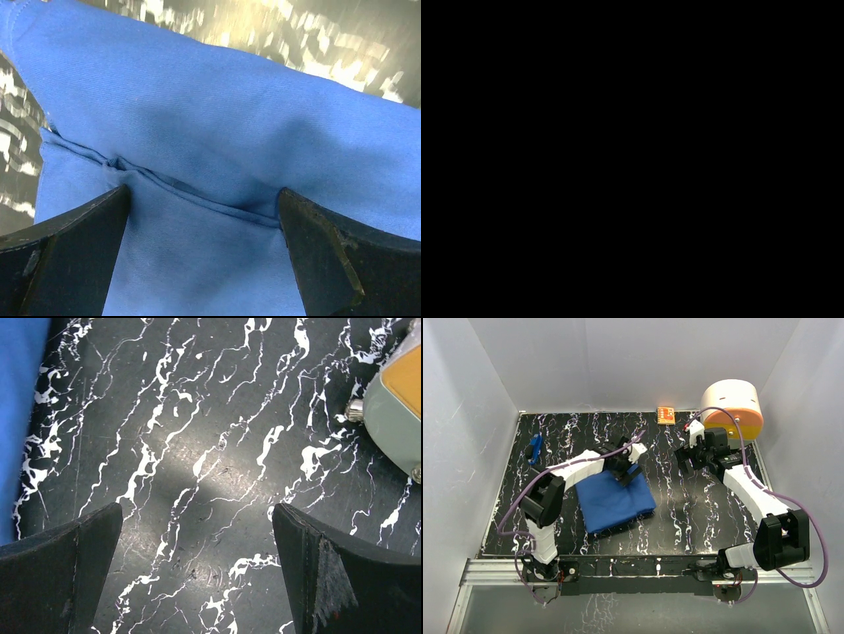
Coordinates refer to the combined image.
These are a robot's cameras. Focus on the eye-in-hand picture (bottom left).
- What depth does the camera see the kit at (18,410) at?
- 22.8 cm
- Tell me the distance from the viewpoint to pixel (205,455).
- 28.8 cm
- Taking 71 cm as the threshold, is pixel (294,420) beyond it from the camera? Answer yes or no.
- no
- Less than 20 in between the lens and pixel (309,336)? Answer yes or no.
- yes
